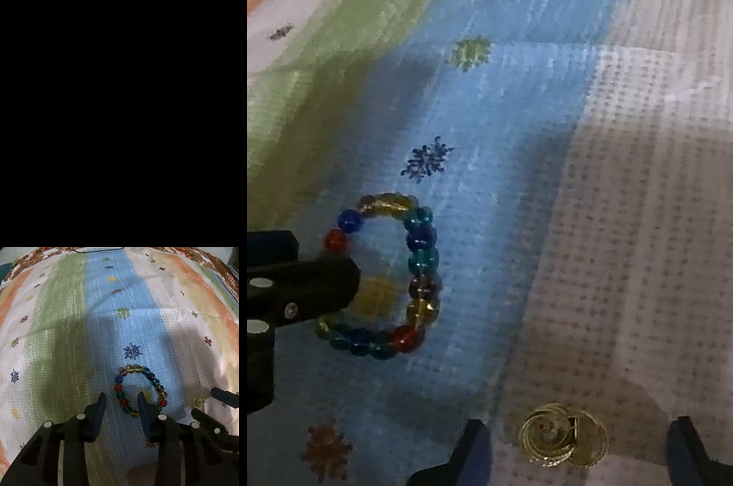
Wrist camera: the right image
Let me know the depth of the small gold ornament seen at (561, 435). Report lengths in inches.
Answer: 4.7 in
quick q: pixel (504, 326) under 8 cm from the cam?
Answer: no
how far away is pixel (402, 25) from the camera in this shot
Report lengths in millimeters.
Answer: 236 mm
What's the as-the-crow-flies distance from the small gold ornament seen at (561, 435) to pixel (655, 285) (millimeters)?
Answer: 53 mm
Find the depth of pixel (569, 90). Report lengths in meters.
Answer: 0.174 m
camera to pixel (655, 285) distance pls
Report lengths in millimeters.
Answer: 129 mm
